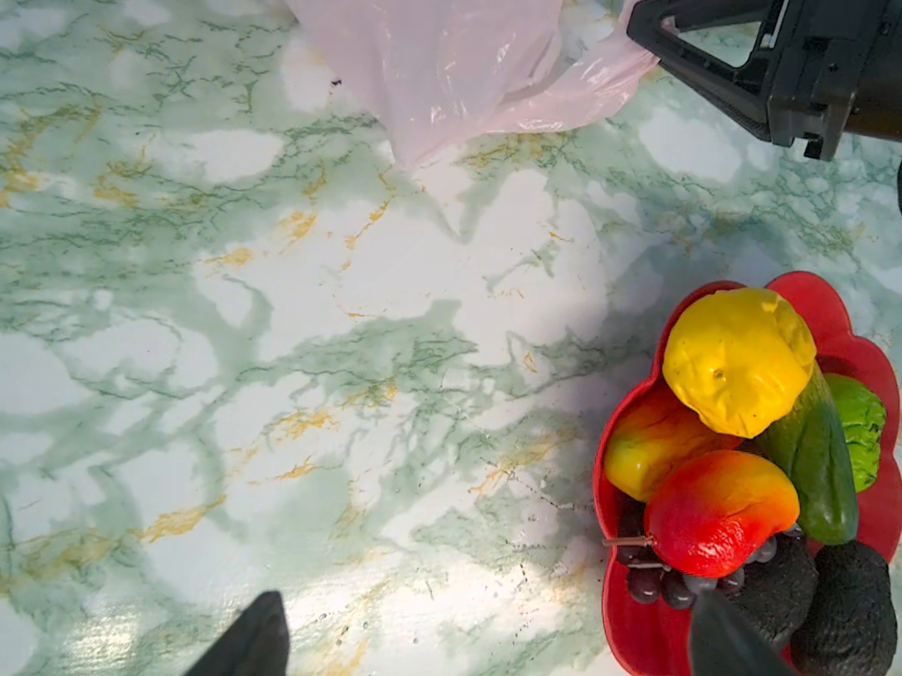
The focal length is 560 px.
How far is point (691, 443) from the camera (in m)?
0.300
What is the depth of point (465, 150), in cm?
31.3
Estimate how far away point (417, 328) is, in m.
0.304
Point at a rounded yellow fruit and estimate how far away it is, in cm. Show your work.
Location: (742, 347)
Edges: (690, 407), (791, 306)
Apparent size = sqrt((791 - 690)**2 + (407 - 306)**2) = 143 px
Physical size ~ 7.1 cm
Distance from the camera = focal length * physical size / apparent size = 560 * 7.1 / 143 = 27.8 cm
